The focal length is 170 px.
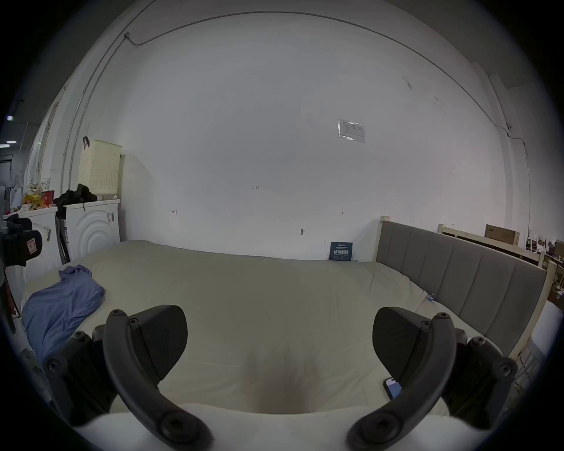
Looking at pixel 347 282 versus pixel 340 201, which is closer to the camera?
pixel 347 282

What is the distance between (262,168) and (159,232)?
978 millimetres

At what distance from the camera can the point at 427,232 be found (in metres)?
0.63

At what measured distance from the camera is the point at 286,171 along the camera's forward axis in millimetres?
1089

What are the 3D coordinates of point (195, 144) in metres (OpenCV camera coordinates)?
(-0.646, -0.607, 1.042)

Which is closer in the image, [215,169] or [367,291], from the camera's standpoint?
[367,291]

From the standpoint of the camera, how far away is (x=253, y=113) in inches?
40.13

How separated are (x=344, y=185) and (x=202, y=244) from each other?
1.12m

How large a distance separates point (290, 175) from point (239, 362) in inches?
41.18

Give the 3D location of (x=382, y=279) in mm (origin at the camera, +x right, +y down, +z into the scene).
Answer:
(531, 282, 753)

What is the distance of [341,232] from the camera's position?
3.796 feet

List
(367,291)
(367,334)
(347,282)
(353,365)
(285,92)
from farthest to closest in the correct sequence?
(285,92), (347,282), (367,291), (367,334), (353,365)

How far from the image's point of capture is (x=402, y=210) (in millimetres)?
1139

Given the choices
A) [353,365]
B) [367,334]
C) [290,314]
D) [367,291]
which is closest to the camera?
[353,365]

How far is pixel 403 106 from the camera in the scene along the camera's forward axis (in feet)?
3.28

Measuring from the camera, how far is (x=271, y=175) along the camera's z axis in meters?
1.09

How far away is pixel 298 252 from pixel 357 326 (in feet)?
2.45

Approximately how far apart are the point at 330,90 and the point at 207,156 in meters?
1.07

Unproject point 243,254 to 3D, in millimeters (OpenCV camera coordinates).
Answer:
(-280, 205, 1161)

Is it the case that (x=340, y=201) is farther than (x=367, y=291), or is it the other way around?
(x=340, y=201)

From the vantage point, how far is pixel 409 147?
106.3 centimetres

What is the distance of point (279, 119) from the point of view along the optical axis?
103.1 centimetres

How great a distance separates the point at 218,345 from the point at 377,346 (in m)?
0.43
